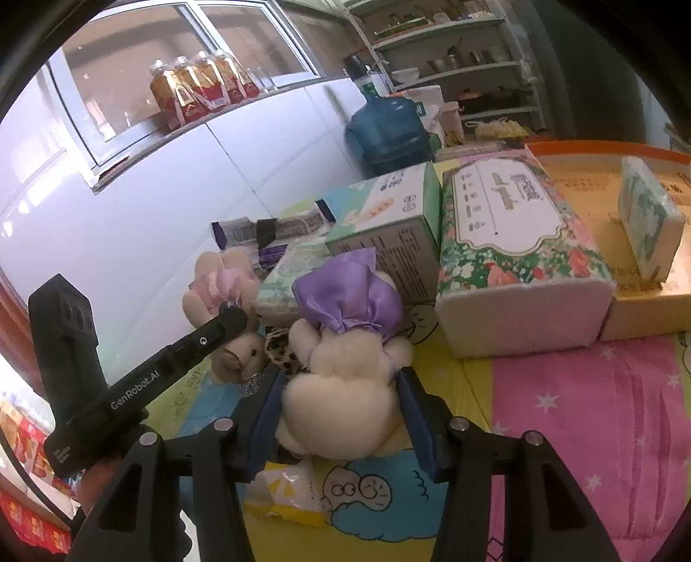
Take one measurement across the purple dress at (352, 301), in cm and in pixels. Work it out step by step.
Physical size: about 4.4 cm
Edge pixels: (311, 324), (388, 282)
Size in the image = sqrt((388 - 311)^2 + (324 - 282)^2) = 88 px
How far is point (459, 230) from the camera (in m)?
0.120
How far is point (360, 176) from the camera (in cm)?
88.2
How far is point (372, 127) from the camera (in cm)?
78.0
